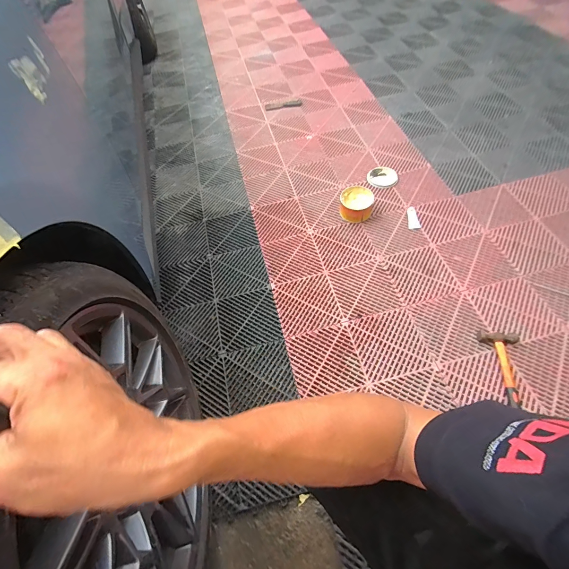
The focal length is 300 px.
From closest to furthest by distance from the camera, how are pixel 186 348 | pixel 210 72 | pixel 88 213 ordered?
1. pixel 88 213
2. pixel 186 348
3. pixel 210 72

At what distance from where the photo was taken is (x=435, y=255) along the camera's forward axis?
3.551 feet

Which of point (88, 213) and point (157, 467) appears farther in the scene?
point (88, 213)

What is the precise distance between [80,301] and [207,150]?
1.360 m

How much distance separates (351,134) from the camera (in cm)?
159.5

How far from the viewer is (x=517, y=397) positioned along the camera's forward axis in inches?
31.95

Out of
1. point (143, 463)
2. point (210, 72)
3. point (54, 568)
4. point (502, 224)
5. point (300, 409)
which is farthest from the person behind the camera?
point (210, 72)

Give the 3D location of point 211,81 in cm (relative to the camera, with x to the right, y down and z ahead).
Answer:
(-49.6, -139.2, 206.9)

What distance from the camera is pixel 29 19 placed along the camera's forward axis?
1.792ft

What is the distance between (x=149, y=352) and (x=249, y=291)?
45.8 centimetres

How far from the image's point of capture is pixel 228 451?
0.210 meters

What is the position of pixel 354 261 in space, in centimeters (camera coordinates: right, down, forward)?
(25.4, -8.5, 109.3)

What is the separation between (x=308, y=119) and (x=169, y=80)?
1.151m

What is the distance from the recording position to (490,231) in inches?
43.33

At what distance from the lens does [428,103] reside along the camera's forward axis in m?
1.760

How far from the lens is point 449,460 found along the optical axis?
229mm

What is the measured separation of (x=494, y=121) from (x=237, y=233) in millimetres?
1586

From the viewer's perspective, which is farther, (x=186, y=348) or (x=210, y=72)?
(x=210, y=72)

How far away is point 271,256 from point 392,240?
17.95 inches

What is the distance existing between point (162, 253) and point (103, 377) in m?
1.057

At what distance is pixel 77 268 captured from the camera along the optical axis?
1.544 feet

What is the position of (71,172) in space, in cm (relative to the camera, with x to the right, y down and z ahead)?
(-48.5, -25.4, 68.9)

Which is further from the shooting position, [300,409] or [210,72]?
[210,72]
